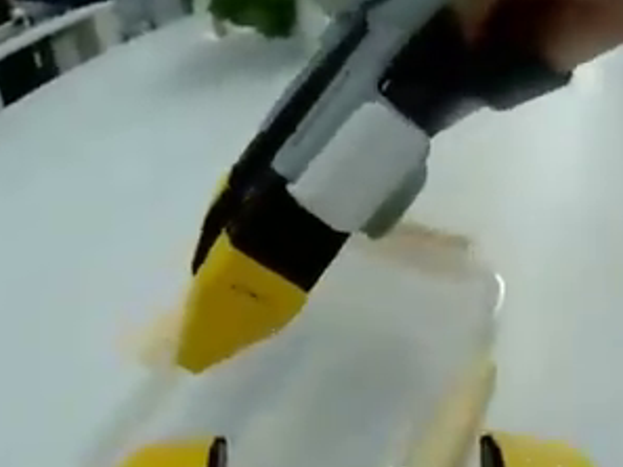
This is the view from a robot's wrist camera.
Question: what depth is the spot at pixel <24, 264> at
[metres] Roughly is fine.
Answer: Approx. 0.35 metres

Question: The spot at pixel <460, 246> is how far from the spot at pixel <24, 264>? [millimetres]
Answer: Approx. 374 millimetres

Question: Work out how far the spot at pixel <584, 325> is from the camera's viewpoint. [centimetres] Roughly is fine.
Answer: Approx. 22 centimetres

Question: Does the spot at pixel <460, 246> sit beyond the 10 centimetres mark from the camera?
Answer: Yes

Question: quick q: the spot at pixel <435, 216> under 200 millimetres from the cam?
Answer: No

